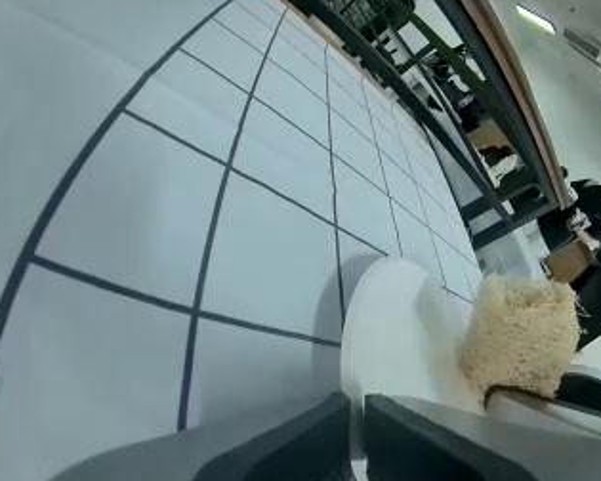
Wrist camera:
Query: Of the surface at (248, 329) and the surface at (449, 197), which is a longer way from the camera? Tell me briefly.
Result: The surface at (449, 197) is deeper.
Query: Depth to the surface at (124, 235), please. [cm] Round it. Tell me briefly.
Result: I'd say 9 centimetres.
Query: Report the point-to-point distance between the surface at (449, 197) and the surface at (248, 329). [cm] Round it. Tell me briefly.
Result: Around 39 centimetres.
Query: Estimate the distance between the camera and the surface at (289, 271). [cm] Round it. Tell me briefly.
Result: Approximately 12 centimetres.
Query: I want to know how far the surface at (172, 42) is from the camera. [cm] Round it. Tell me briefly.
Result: Roughly 14 centimetres.
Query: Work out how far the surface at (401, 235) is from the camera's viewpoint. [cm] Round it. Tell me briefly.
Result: Its depth is about 21 centimetres.
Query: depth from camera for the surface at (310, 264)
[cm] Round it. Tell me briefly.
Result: Its depth is about 13 centimetres.
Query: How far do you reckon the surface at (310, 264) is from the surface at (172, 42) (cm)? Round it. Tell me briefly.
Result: It's about 14 centimetres.
